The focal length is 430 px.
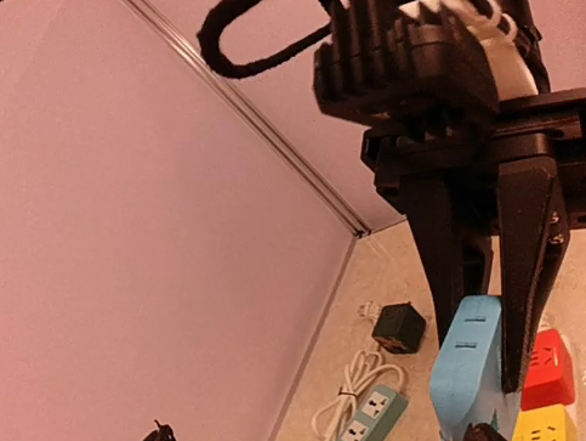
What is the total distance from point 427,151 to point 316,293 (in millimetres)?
792

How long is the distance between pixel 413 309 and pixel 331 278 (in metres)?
0.36

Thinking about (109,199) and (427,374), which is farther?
(109,199)

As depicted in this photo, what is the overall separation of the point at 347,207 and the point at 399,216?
132 mm

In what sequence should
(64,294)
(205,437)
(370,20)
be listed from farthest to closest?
(205,437)
(64,294)
(370,20)

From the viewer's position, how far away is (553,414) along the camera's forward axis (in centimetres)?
29.3

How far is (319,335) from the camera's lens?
2.786 ft

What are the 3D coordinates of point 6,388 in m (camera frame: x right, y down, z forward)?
(-0.409, 0.230, 0.481)

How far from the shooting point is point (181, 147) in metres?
0.82

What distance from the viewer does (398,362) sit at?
24.27 inches

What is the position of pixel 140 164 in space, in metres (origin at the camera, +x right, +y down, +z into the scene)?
(-0.280, -0.103, 0.750)

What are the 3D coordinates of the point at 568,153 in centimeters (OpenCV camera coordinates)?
(9.7, -2.5, 12.9)

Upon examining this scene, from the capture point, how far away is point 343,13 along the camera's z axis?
8.7 cm

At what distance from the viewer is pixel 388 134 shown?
0.525 ft

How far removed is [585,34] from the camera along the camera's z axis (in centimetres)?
56.5

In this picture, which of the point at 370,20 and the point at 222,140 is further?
the point at 222,140

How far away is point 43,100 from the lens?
2.157 feet

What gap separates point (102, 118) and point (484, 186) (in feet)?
2.42

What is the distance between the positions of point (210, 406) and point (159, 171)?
429mm

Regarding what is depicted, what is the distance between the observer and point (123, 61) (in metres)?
0.80

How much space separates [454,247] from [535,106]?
58 mm

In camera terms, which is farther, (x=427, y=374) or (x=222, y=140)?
(x=222, y=140)

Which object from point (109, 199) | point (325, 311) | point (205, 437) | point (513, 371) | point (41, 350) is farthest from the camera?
point (325, 311)
